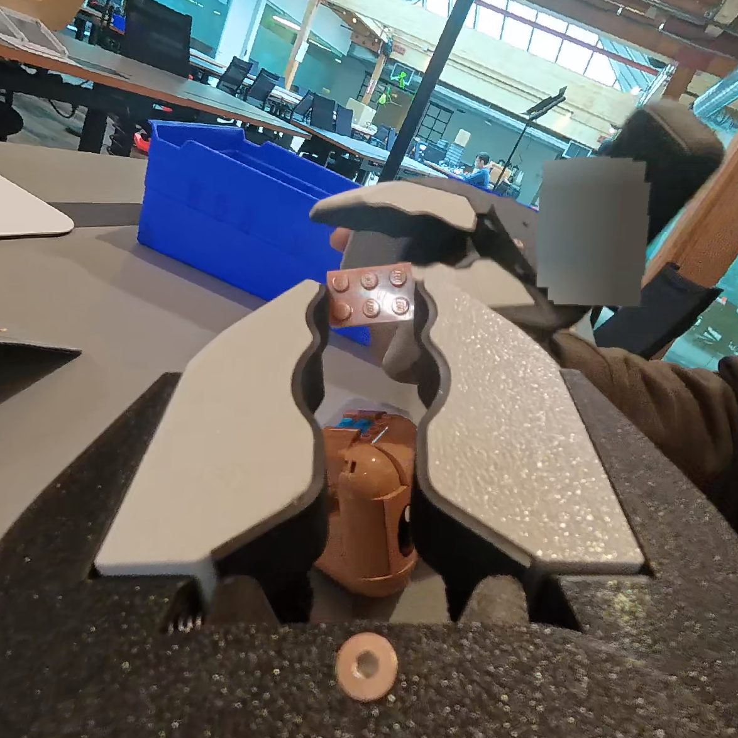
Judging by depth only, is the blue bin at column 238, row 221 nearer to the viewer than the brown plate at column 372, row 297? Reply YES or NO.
NO
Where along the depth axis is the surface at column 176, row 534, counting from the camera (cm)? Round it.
7 cm
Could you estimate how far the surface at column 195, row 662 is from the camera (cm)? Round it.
5 cm
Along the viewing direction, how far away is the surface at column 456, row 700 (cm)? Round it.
5 cm
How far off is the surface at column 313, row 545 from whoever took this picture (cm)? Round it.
8 cm
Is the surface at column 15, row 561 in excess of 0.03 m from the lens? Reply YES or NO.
YES
